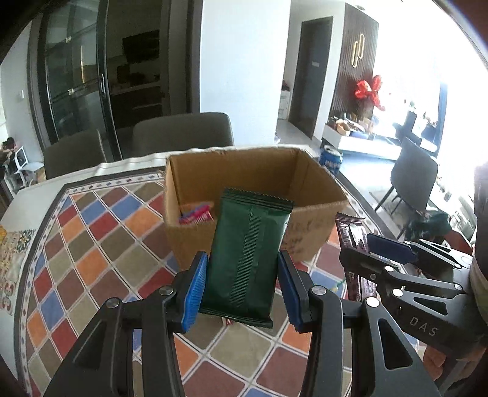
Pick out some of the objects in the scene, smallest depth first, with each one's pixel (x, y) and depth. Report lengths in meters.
pink snack packet: [202, 213]; 0.302 m
cardboard box: [290, 173]; 0.348 m
blue can: [330, 157]; 0.421 m
dark gray chair: [183, 132]; 0.601 m
red bow: [364, 90]; 1.718 m

